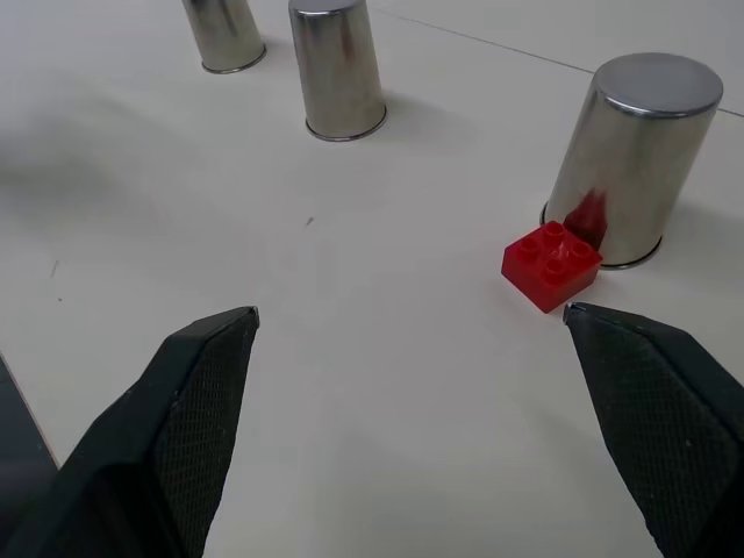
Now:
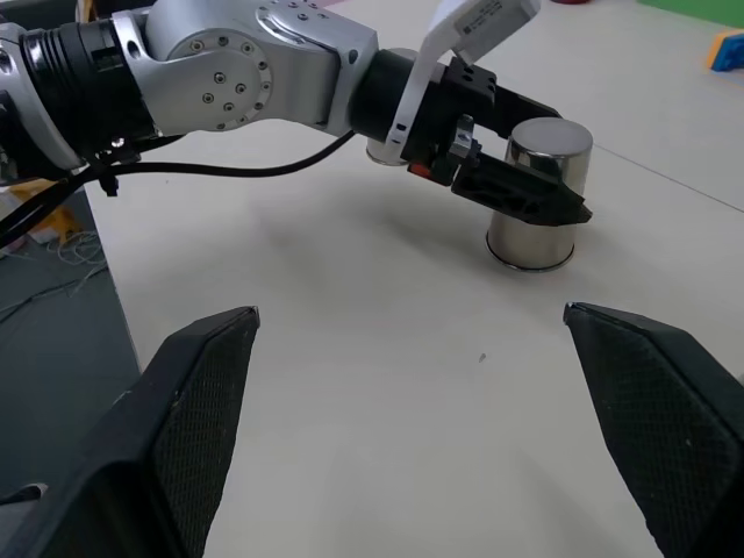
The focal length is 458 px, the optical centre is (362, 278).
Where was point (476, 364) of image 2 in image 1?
[311, 233]
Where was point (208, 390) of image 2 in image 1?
on the gripper
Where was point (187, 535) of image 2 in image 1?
on the gripper
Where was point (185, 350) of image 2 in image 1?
on the gripper
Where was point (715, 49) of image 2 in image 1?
out of view
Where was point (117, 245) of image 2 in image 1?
out of view
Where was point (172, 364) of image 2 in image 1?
on the gripper
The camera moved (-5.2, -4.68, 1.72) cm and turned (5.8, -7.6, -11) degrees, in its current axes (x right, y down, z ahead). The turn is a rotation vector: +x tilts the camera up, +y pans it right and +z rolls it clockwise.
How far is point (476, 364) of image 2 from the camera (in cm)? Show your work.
Same point in image 1: (311, 233)
Lens distortion: small
Corrected for the turn = (311, 233) rotated by (-5.8, 7.6, 11) degrees = (377, 276)
Shift in x = 377 - 476 = -99 px
Pixels from centre = 377 - 362 = 15 px
Depth = (focal length * move right - pixels from centre * move ahead) / shift = (458 * (-5.2) - 15 * 1.72) / (-99) = (-2381.6 - 25.8) / (-99) = -2407.4 / (-99) = 24.3 cm
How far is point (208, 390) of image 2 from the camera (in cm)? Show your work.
Same point in image 1: it moves with the camera, so can't triangulate
Estimated depth: about 7.3 cm
